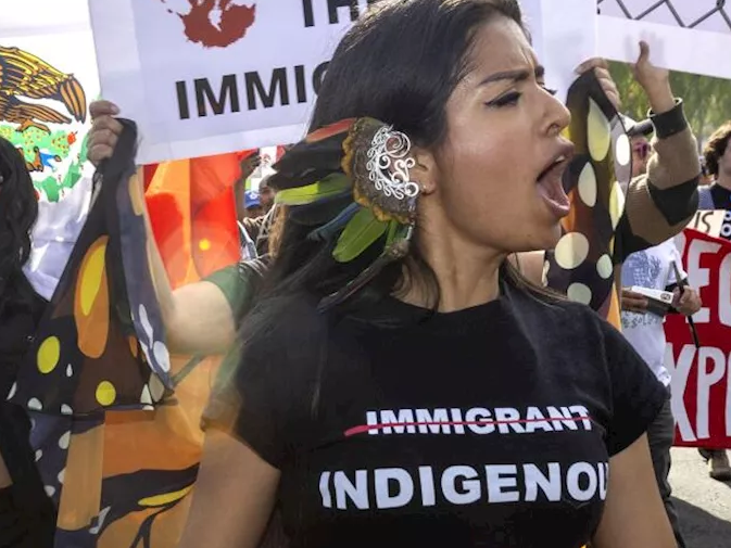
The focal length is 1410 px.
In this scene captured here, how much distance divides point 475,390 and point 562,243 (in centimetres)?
92

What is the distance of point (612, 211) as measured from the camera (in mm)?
2787

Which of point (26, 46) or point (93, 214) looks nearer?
point (93, 214)

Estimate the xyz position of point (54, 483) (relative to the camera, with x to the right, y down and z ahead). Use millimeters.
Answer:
(-643, 436, 2994)

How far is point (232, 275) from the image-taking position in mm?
2952

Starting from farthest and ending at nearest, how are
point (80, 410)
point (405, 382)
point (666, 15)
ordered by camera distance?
point (666, 15), point (80, 410), point (405, 382)

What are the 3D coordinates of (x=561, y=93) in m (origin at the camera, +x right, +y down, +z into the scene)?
(0.41, -0.38, 2.95)

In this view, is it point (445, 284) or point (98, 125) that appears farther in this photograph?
point (98, 125)

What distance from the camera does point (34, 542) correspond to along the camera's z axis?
3.81 m

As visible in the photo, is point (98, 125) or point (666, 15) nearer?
point (98, 125)

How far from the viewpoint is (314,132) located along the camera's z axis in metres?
1.96

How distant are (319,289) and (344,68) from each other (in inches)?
11.9

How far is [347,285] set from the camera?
1.91m

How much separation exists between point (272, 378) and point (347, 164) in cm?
30

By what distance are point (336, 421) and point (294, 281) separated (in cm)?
25

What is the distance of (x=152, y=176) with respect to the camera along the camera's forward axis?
10.9ft

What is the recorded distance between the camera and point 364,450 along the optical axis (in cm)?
178

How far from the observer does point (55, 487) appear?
3011 millimetres

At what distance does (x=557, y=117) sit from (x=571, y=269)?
86 centimetres

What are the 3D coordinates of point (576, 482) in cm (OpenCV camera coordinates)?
(27, 27, 181)

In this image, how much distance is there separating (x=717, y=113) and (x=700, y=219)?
2238 cm

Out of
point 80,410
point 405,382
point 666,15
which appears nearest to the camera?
point 405,382

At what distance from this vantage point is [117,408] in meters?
2.74
